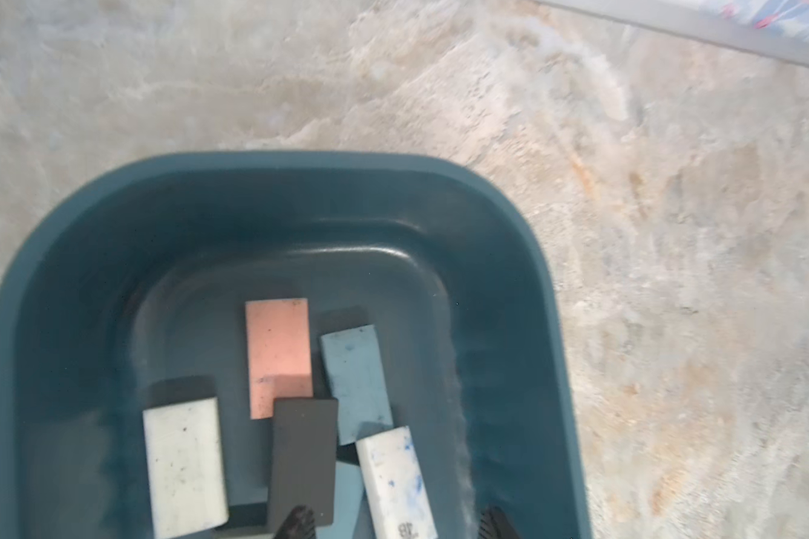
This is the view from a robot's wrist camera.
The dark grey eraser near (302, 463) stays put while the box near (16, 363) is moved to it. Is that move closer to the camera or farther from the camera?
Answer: farther
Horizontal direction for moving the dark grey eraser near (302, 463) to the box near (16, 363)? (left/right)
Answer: left
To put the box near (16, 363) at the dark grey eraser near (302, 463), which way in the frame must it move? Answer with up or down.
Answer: down
